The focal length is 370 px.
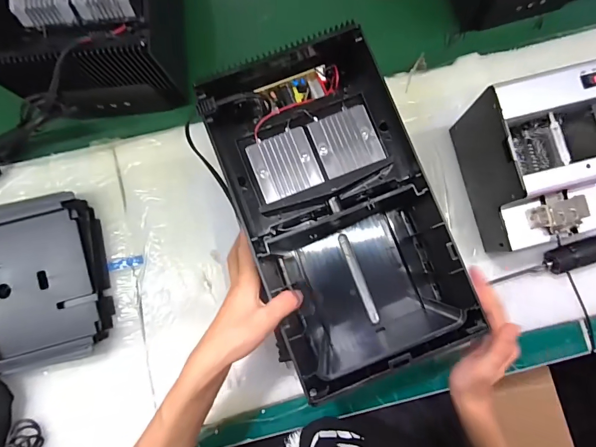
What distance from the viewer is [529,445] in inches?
29.03

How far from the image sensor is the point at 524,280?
18.79 inches

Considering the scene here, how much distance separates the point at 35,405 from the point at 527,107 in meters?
0.688

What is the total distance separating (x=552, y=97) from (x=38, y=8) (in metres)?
0.599

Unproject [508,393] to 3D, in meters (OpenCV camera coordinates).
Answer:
(0.474, 0.382, 0.774)

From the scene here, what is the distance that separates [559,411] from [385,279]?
0.587 m

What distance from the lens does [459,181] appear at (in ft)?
1.603

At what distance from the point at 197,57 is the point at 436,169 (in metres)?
0.382

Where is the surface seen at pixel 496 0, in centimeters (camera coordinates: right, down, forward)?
(27.0, -30.4, 47.1)

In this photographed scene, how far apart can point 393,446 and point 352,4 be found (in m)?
0.622

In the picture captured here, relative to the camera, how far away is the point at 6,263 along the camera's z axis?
0.502 metres

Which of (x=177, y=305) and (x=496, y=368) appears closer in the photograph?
(x=496, y=368)

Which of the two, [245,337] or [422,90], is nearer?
[245,337]

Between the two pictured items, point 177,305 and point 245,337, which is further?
point 177,305

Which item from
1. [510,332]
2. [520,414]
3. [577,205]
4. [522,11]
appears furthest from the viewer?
[520,414]

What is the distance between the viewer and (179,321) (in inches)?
19.79

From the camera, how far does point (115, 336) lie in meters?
0.516

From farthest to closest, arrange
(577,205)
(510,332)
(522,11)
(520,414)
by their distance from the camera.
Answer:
(520,414)
(522,11)
(577,205)
(510,332)

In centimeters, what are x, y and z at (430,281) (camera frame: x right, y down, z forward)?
(17.5, 7.6, 46.3)

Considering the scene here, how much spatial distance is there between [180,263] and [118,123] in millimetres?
250

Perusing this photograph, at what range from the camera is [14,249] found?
50.1 cm

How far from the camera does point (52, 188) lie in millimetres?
546

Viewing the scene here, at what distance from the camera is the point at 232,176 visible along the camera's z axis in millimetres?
415
